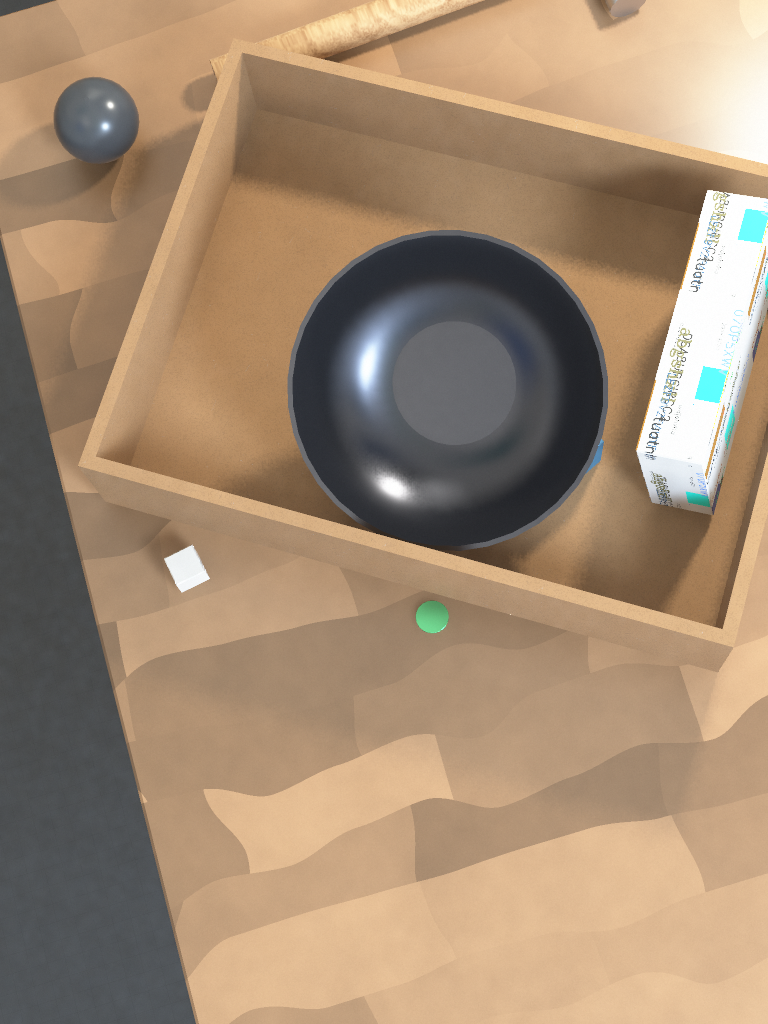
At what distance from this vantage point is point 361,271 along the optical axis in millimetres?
1012

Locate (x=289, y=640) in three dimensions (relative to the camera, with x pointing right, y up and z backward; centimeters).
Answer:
(-5.9, -8.0, -107.2)

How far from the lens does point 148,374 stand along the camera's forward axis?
1094 mm

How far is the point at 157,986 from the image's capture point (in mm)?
1758

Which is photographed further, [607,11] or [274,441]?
[607,11]

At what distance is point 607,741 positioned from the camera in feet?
3.418

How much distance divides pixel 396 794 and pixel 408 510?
17.2 cm

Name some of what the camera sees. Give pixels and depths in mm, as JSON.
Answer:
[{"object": "coin", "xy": [432, 616], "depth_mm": 1068}, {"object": "box", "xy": [707, 355], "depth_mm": 1004}]

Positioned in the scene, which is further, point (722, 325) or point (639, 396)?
point (639, 396)

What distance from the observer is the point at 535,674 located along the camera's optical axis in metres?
1.056

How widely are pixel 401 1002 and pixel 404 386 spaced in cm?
36.8

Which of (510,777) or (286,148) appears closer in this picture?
(510,777)

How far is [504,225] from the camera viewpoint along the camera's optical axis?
1138 millimetres

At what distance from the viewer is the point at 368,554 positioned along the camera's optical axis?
1028 millimetres

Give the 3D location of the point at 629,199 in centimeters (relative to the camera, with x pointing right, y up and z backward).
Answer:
(16.2, 20.6, -113.8)

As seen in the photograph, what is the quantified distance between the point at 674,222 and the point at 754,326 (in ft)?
0.356

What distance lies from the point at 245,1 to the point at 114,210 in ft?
0.587

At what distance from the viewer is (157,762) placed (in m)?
1.056
